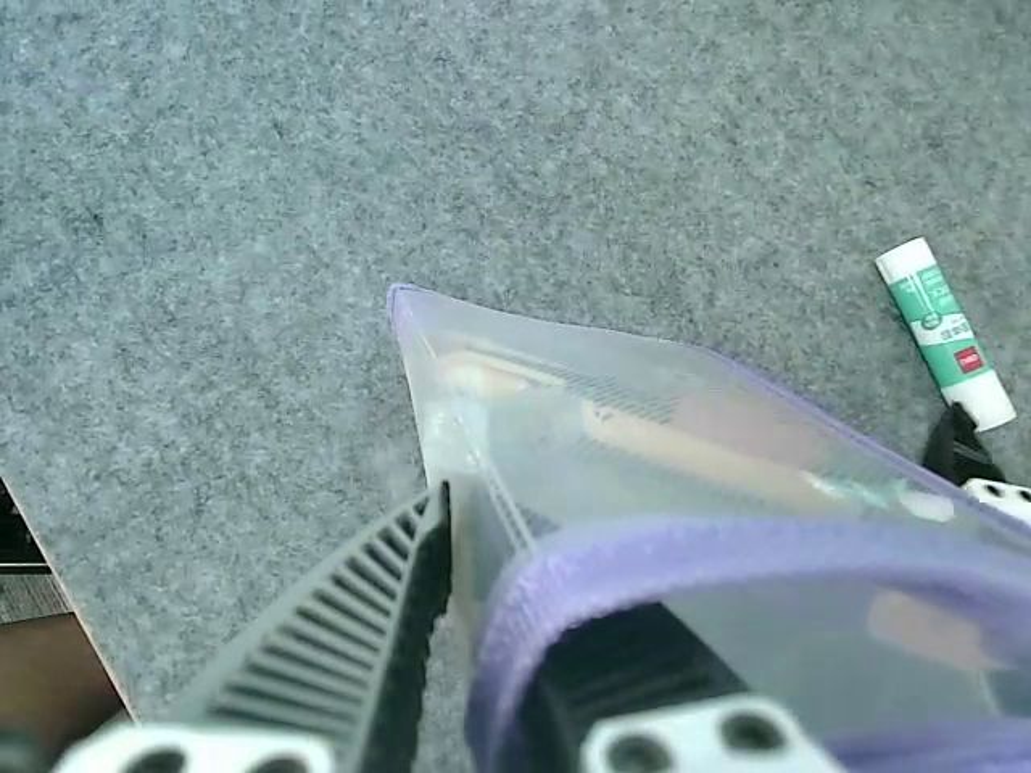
What's the end-to-end length of the glue stick, in mm? Answer: At its longest, the glue stick measures roughly 80 mm.
Camera-to-glue stick range, in mm? Answer: From where the picture was taken, the glue stick is about 288 mm away.
